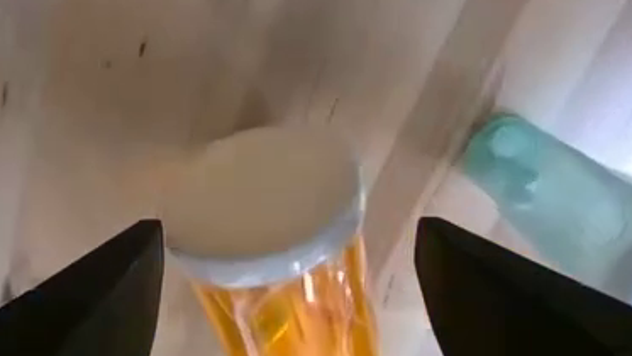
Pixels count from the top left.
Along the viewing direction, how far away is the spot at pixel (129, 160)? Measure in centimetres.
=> 12.9 cm
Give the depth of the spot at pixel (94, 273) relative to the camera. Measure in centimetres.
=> 7.6 cm
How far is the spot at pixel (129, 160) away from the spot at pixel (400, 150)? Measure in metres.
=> 0.072 m
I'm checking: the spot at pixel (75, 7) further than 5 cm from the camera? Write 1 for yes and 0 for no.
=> 1
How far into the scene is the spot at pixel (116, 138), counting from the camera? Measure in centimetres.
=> 12.5 cm
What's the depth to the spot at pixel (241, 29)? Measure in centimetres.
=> 12.2 cm
